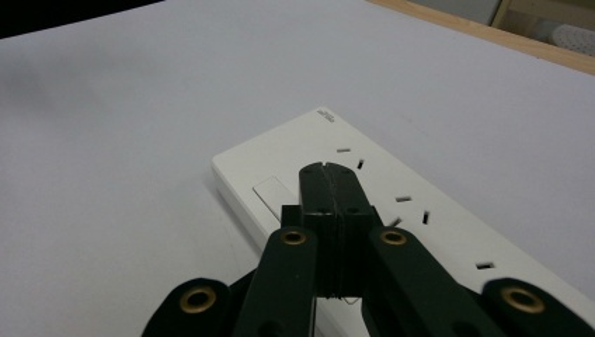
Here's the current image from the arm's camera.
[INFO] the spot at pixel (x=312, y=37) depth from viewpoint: 12.9 inches.
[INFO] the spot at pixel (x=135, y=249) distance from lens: 6.2 inches.
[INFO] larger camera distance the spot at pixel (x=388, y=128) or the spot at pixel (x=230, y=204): The spot at pixel (x=388, y=128).
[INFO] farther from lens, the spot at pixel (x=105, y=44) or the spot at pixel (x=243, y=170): The spot at pixel (x=105, y=44).
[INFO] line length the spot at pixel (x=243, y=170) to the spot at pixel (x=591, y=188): 8.2 inches.
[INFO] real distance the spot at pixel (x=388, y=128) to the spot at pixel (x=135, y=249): 7.1 inches.
